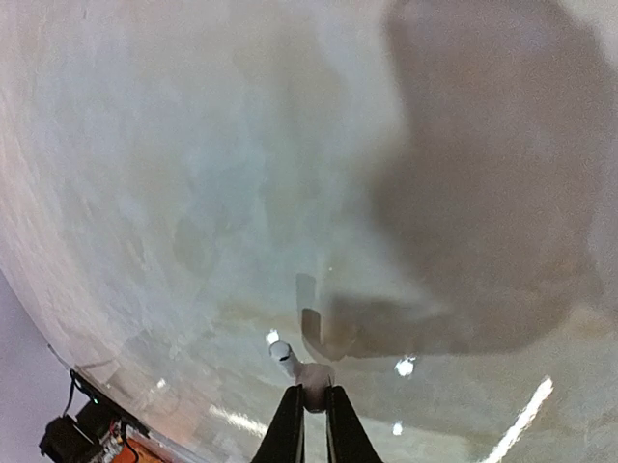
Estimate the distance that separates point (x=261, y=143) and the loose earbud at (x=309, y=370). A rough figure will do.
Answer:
7 centimeters
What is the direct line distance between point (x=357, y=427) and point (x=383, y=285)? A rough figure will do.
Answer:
4 centimeters
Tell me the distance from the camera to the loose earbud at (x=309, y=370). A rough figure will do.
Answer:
9 centimeters
